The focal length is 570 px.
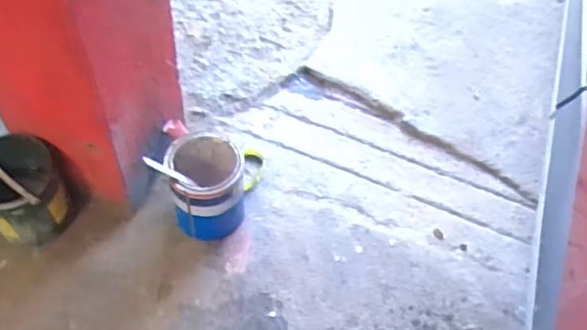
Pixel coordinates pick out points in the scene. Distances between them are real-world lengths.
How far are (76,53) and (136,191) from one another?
0.428 metres

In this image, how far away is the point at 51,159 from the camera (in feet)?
4.009

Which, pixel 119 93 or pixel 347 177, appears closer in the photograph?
pixel 119 93

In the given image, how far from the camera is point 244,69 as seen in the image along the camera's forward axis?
170.2 cm

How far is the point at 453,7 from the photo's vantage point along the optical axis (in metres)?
1.953

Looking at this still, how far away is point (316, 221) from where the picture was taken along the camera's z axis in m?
1.400

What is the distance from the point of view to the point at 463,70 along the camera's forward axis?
1789 millimetres

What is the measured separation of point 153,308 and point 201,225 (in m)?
0.207

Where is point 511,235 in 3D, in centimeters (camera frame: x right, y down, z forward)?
(55.3, 17.9, 145.8)

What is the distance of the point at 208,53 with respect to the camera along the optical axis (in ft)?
5.593

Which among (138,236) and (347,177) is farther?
(347,177)

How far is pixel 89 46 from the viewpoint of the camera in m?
0.913

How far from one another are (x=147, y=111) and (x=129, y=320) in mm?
451

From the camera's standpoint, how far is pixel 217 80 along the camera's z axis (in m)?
1.661

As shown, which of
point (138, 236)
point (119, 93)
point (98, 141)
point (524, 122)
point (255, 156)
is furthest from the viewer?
point (524, 122)

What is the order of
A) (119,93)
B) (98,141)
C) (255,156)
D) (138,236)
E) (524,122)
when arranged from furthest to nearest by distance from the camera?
(524,122) → (255,156) → (138,236) → (98,141) → (119,93)

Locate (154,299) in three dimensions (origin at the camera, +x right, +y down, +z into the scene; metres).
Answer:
(-0.305, 0.296, 1.258)

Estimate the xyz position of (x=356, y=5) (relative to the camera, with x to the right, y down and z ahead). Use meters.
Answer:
(0.211, -0.539, 1.930)

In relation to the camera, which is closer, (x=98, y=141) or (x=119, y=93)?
(x=119, y=93)

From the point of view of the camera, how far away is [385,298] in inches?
51.45

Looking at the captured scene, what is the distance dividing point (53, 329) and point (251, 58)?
0.929 meters

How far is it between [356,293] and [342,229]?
0.164 m

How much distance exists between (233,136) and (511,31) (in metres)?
1.034
